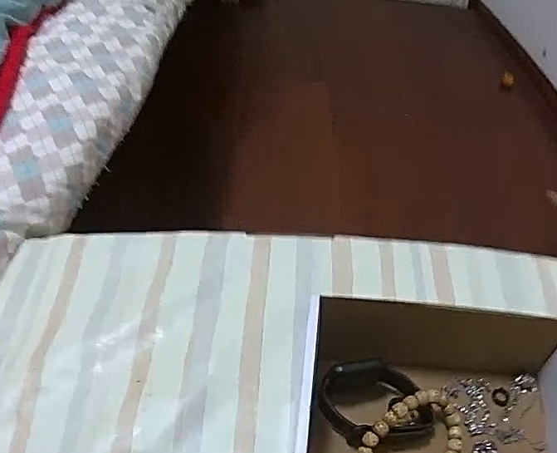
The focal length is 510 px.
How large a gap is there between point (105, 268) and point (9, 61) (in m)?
0.418

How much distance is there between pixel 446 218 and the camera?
110.2 cm

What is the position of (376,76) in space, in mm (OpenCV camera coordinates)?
(307, -492, 1567)

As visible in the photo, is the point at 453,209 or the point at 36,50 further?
the point at 453,209

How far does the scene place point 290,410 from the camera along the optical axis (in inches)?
12.42

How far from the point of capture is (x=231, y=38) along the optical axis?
1.787 metres

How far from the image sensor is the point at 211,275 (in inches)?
15.66

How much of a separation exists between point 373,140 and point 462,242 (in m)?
0.383

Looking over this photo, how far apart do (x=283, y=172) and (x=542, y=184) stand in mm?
670

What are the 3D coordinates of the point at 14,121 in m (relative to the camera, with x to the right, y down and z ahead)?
(-0.308, -0.143, 0.548)

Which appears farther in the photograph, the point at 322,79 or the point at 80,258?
the point at 322,79

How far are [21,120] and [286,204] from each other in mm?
660

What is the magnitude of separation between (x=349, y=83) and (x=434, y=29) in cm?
66.7

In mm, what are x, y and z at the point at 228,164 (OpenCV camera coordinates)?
(-118, -151, 1226)

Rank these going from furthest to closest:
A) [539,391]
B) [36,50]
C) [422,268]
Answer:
1. [36,50]
2. [422,268]
3. [539,391]

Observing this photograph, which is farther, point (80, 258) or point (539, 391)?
point (80, 258)

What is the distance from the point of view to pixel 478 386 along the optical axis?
12.76 inches

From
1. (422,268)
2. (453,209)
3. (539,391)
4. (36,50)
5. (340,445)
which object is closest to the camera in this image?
(340,445)

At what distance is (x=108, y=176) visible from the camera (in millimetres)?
1208

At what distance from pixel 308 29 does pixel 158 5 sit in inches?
40.41

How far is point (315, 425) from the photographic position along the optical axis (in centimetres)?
30.5

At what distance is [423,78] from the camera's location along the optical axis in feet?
5.159

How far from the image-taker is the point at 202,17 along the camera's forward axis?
6.414 ft
